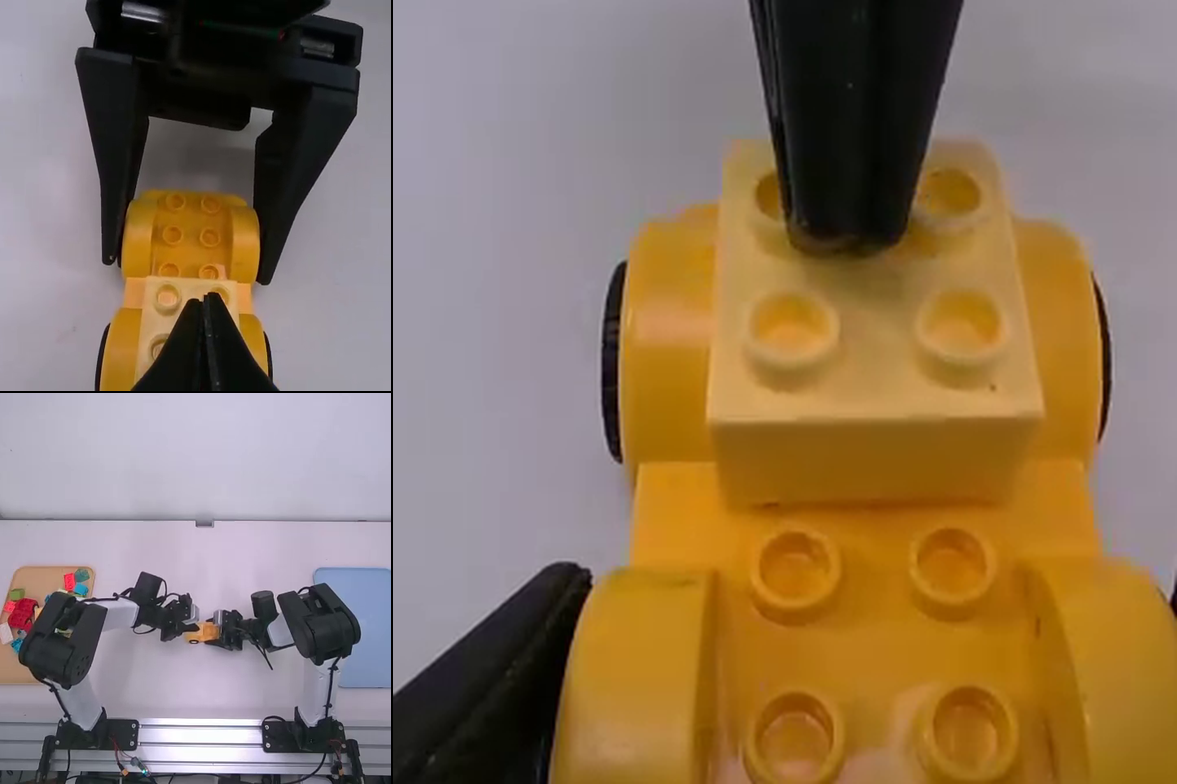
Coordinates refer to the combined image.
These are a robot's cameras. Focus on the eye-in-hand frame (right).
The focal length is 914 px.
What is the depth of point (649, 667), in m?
0.08
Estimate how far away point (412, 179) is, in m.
0.16
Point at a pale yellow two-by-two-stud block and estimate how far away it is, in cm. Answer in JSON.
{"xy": [876, 384], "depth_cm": 8.8}
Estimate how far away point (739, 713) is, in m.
0.08
